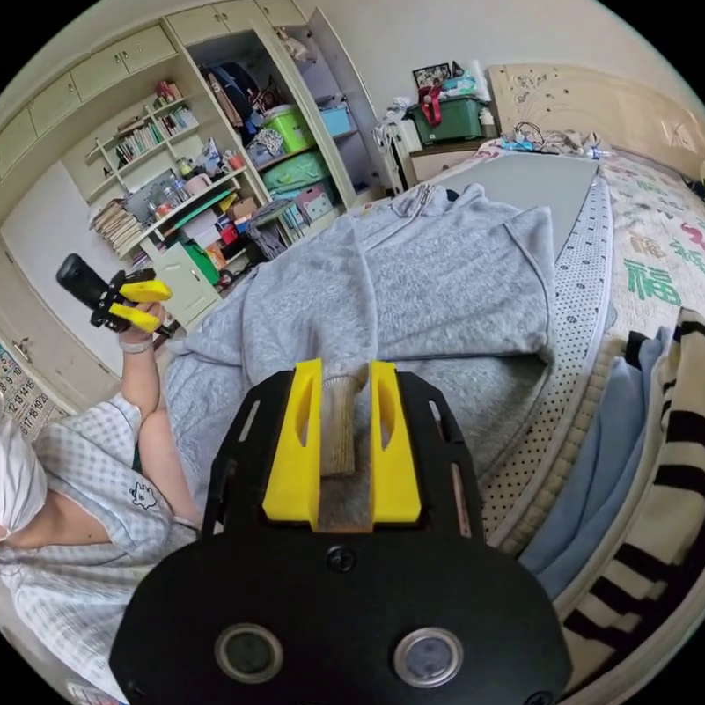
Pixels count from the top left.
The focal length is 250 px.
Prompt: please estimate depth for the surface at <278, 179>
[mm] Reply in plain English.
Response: Its depth is about 1819 millimetres.

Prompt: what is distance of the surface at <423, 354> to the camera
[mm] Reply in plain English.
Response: 200 millimetres.

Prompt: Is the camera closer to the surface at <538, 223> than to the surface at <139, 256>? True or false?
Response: true

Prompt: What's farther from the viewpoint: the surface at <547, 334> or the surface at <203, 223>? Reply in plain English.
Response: The surface at <203, 223> is the more distant one.

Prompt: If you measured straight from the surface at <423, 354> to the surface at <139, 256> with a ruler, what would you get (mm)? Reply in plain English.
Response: Close to 2255 millimetres.

